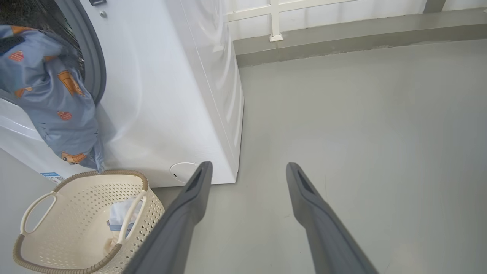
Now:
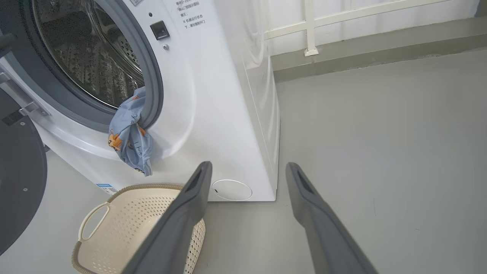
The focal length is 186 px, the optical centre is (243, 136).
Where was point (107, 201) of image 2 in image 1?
[53, 191]
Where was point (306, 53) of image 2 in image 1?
[270, 38]
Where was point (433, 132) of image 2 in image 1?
[379, 116]
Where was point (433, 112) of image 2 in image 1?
[381, 99]
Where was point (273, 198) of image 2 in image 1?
[233, 180]
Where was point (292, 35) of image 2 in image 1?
[258, 19]
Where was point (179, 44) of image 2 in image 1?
[117, 12]
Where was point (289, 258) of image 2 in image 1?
[246, 235]
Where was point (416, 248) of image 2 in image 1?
[358, 219]
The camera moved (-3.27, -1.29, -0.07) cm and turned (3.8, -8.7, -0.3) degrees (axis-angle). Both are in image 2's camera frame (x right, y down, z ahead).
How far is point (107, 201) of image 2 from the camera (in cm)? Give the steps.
Same point in image 1: (53, 191)
Lens distortion: too large to triangulate
Depth by eye ≈ 51.4 cm
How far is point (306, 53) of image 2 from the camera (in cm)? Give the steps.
Same point in image 1: (270, 38)
Lens distortion: small
With the camera's turn undone = (270, 38) rotated by (-3.8, 8.7, 0.3) degrees = (299, 50)
Shift in x = 299 - 306 = -7 px, too small to triangulate
Depth by eye ≈ 98.4 cm
